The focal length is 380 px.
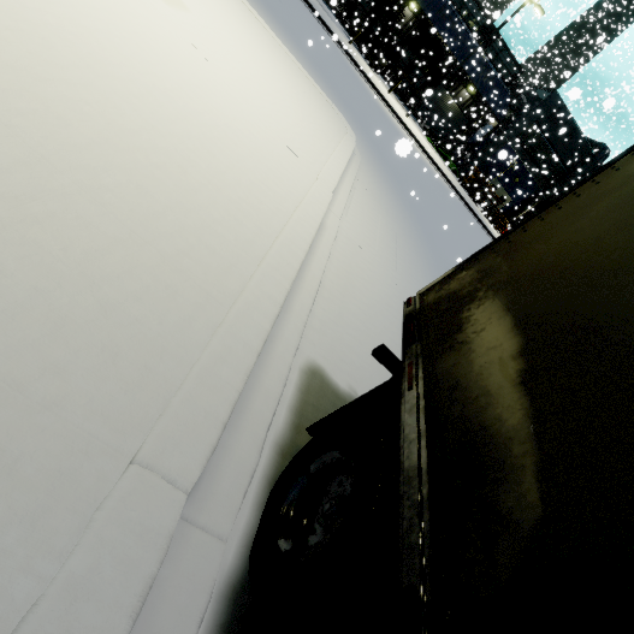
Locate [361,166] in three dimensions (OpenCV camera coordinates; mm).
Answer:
(1159, -3873, 9696)

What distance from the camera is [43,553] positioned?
1.51m

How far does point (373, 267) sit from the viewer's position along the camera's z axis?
637 cm

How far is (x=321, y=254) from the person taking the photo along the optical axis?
501cm

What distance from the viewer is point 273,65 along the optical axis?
25.4ft

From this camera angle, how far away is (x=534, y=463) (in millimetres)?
1355

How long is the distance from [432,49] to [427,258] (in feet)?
124

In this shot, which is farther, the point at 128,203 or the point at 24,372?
the point at 128,203

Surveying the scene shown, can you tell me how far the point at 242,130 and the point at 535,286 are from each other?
4.16 m

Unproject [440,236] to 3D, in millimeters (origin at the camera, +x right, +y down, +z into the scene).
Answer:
(4171, -2713, 12555)

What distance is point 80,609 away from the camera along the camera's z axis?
4.85 ft

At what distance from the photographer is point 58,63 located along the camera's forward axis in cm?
304

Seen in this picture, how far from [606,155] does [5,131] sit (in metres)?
42.3

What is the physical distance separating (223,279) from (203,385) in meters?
0.98

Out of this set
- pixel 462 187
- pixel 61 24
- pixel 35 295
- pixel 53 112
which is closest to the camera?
pixel 35 295

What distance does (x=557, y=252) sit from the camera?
6.80ft

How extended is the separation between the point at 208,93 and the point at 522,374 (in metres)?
4.83

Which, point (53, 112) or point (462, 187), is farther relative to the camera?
point (462, 187)

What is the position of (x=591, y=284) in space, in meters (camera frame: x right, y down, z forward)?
(1.29, -0.15, 1.72)

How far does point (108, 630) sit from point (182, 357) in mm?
1268

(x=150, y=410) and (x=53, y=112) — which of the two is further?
(x=53, y=112)

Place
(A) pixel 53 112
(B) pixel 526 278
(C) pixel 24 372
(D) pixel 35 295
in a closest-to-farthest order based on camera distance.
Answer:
(C) pixel 24 372, (D) pixel 35 295, (B) pixel 526 278, (A) pixel 53 112

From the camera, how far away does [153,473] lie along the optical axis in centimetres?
191
